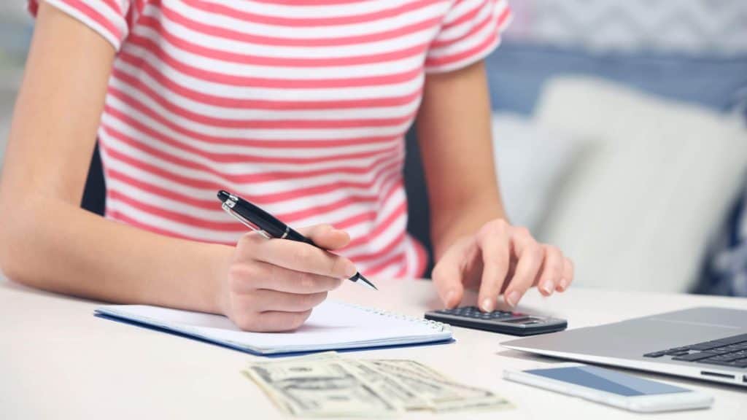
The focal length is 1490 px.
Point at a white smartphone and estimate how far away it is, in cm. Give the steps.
Position in the image: (611, 387)
Opposite edges: (503, 370), (711, 403)
Span in the image = sqrt((711 - 503)**2 + (403 - 370)**2) = 211 px
True span ~ 12.9 cm
Depth = focal length * true span / span in the image = 1490 * 12.9 / 211 = 91.1 cm
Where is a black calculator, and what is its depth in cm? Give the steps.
Position in the image: (498, 321)
Opposite edges: (425, 313), (565, 327)
Span in the image = sqrt((565 - 425)**2 + (327 - 313)**2) = 141 px
True span ~ 10.9 cm
Depth = focal length * true span / span in the image = 1490 * 10.9 / 141 = 115.2 cm
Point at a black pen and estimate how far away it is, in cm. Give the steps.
Position in the image: (268, 224)
Opposite edges: (218, 196), (376, 289)
Span in the image = sqrt((376 - 218)**2 + (289 - 196)**2) = 183 px
True span ~ 12.5 cm
Depth = focal length * true span / span in the image = 1490 * 12.5 / 183 = 101.8 cm
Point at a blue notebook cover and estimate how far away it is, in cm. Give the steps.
Position in the image: (302, 339)
Opposite edges: (95, 312), (451, 336)
Span in the image = sqrt((451 - 95)**2 + (336 - 312)**2) = 357 px
True span ~ 25.8 cm
Depth = focal length * true span / span in the image = 1490 * 25.8 / 357 = 107.7 cm
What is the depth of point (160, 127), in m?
1.479
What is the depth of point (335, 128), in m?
1.529
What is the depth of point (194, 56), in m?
1.419
